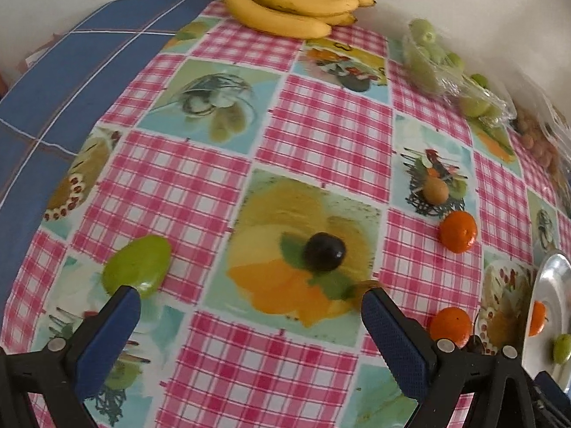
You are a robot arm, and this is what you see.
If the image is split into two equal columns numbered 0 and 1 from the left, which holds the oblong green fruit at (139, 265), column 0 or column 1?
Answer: column 0
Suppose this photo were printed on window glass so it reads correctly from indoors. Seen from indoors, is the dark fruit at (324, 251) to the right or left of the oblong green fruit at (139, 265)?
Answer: right
